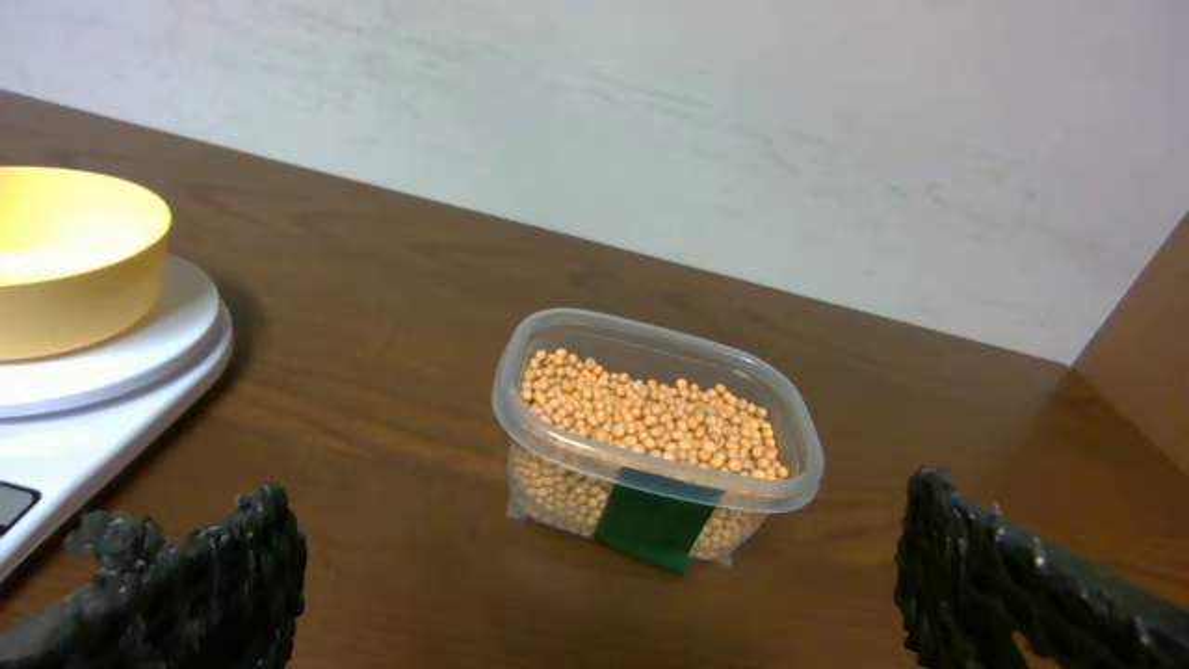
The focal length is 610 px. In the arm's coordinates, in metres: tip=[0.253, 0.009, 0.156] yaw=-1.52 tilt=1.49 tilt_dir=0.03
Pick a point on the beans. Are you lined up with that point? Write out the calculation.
Beans: pixel (649, 413)
Going straight down, the gripper lands: below the picture
Offset right in the picture ≈ 0.054 m
Offset up in the picture ≈ 0.184 m
Picture right, in the arm's axes = (cos(yaw), sin(yaw)) = (cos(-1.52), sin(-1.52)) = (0.051, -0.999)
Picture up, in the arm's axes = (-sin(yaw), cos(yaw)) = (0.999, 0.051)
Move = offset right · picture right + offset up · picture up = 0.054 · (0.051, -0.999) + 0.184 · (0.999, 0.051) = (0.187, -0.045) m
Goal = tip + move = (0.253, 0.009) + (0.187, -0.045) = (0.440, -0.036) m
Length of the move = √(0.187² + (-0.045)²) = 0.192 m
Lined up (within 0.02 m)? 0.192 ≥ 0.02, so no
